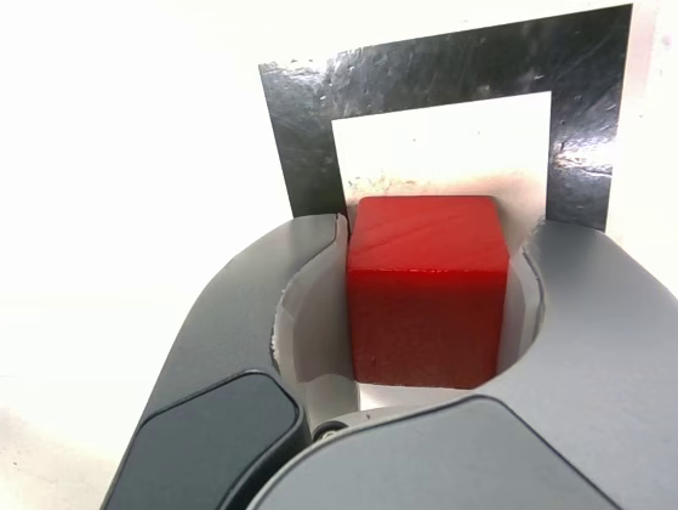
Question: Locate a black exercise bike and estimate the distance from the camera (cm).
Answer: Not visible.

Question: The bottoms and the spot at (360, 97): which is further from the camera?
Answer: Not visible.

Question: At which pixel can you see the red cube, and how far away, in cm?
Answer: (427, 287), 11.1 cm

